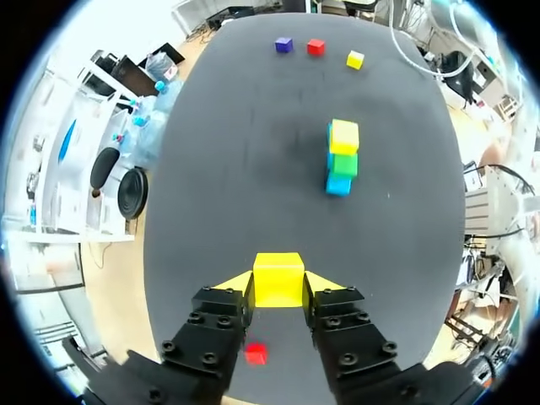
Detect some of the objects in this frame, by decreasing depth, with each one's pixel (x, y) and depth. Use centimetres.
- clear plastic water bottle: [146, 153]; 90.9 cm
- clear plastic water bottle: [165, 100]; 83.1 cm
- black round lid: [133, 187]; 80.2 cm
- blue cube: [336, 185]; 23.1 cm
- red cube: [256, 353]; 21.9 cm
- green cube: [342, 165]; 20.3 cm

